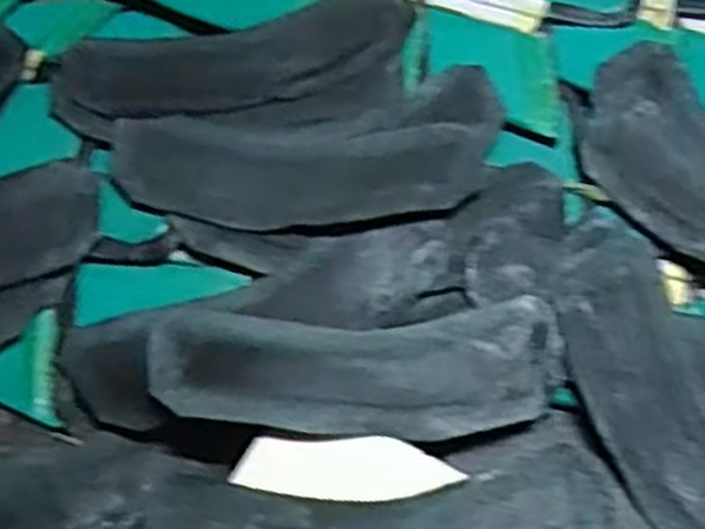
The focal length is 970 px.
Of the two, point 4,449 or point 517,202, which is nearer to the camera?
point 4,449

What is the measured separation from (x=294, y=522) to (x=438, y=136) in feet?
0.569

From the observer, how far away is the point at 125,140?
1.302 feet

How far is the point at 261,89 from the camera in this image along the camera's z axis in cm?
41.7

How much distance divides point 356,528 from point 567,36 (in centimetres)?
24.6

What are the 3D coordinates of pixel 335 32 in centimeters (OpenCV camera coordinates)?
(-0.8, -10.5, 43.9)

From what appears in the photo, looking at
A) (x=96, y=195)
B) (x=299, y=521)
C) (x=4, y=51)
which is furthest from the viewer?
(x=4, y=51)

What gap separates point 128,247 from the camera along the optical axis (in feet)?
1.226

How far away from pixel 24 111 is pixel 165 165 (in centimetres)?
6.9

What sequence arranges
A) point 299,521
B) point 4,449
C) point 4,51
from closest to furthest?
1. point 299,521
2. point 4,449
3. point 4,51

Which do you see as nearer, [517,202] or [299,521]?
[299,521]

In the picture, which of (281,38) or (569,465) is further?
(281,38)

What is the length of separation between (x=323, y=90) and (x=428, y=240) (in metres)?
0.090

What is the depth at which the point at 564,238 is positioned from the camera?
14.97 inches

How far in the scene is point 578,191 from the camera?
39.3 cm

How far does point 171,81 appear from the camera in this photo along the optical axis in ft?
1.362

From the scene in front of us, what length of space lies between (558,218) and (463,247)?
1.67 inches

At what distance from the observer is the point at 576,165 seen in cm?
39.9

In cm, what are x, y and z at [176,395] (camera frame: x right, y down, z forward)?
(-6.0, 4.5, 33.2)

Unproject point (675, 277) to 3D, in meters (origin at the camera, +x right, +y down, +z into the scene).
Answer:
(0.126, 0.005, 0.377)

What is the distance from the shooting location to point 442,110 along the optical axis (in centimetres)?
41.3

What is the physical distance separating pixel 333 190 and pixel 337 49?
0.086m

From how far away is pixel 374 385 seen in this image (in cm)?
34.2
